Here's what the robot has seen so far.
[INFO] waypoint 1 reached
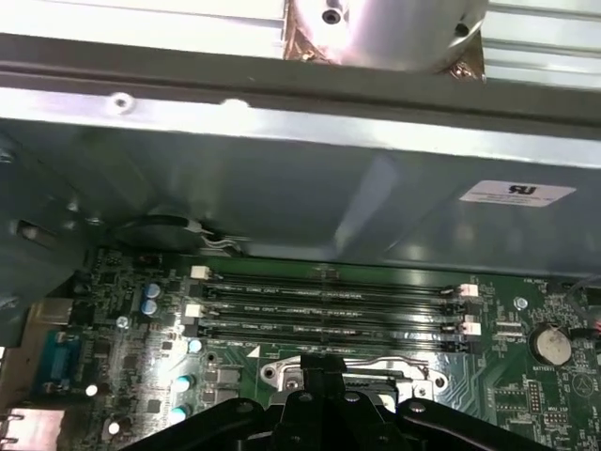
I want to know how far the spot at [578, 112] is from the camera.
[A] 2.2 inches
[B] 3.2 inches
[B] 3.2 inches
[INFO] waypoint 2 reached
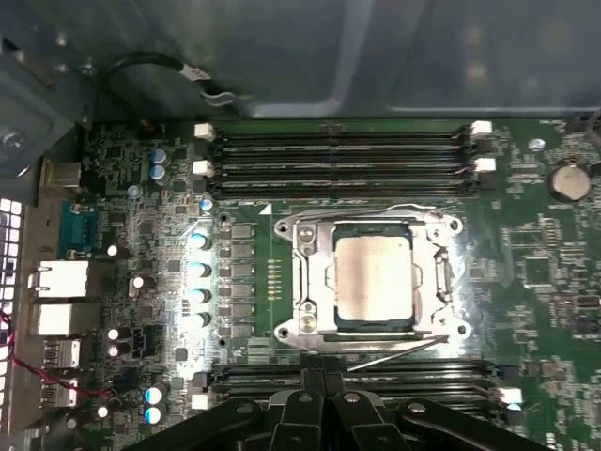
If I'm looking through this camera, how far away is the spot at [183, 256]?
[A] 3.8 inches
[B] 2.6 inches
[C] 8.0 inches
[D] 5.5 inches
[C] 8.0 inches
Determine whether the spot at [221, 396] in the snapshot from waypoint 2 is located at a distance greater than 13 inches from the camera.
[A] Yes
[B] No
[B] No
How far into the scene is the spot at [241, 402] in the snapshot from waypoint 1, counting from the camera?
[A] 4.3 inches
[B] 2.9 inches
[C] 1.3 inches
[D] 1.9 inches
[A] 4.3 inches
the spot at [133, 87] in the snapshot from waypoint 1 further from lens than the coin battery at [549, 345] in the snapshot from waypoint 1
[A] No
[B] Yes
[A] No
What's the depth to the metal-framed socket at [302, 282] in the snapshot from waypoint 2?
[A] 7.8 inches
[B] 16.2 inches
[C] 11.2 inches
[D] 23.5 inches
[A] 7.8 inches
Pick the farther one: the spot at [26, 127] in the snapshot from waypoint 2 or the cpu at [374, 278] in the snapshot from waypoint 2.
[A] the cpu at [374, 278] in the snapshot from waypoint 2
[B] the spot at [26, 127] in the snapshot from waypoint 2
[A] the cpu at [374, 278] in the snapshot from waypoint 2
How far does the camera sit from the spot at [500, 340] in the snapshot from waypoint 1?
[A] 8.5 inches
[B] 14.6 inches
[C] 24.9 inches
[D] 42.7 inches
[A] 8.5 inches
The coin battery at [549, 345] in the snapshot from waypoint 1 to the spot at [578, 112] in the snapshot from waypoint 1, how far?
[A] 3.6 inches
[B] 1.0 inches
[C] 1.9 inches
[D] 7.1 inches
[D] 7.1 inches
